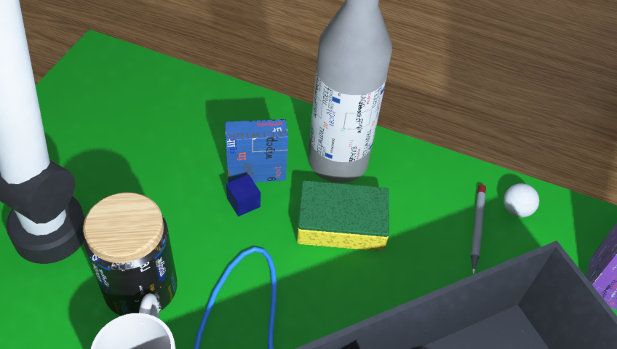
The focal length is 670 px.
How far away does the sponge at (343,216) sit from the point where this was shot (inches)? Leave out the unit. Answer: 29
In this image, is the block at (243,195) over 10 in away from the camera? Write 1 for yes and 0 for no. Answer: 1
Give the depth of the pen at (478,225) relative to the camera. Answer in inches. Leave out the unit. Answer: 31
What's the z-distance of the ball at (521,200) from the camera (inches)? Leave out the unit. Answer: 30
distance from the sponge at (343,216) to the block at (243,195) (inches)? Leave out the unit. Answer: 5
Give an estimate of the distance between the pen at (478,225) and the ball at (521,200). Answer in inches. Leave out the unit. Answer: 2
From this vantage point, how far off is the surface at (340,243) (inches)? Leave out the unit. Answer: 30
